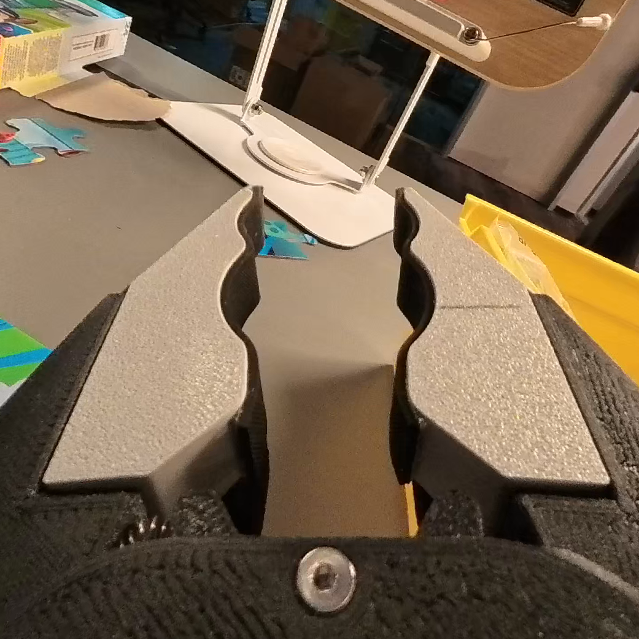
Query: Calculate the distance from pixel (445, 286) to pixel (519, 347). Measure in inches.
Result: 0.7 in
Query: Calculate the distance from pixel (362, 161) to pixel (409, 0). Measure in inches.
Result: 9.6 in
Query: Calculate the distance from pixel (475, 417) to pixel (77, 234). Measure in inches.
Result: 9.4 in
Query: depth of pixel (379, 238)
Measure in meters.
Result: 0.404 m
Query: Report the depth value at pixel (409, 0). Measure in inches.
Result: 12.2 in
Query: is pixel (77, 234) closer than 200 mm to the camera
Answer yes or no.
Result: No
